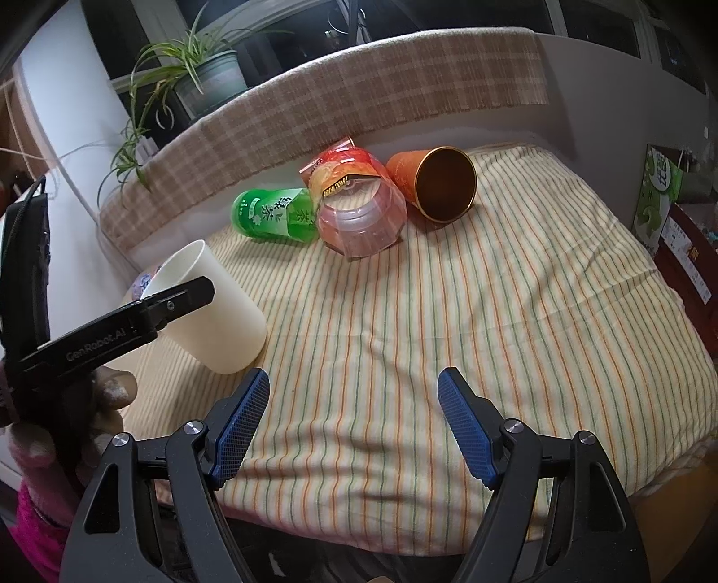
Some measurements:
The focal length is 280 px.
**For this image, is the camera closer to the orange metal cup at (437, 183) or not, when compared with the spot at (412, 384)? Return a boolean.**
false

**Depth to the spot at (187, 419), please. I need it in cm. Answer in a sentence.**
Seen from the camera, the spot at (187, 419) lies at a depth of 19.2cm.

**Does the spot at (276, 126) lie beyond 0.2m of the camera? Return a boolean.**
true

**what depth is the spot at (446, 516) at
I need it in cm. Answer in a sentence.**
The camera is separated from the spot at (446, 516) by 9.9cm.

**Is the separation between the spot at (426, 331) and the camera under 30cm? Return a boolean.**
true

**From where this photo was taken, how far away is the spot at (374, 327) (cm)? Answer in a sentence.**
The distance from the camera to the spot at (374, 327) is 19.4cm.

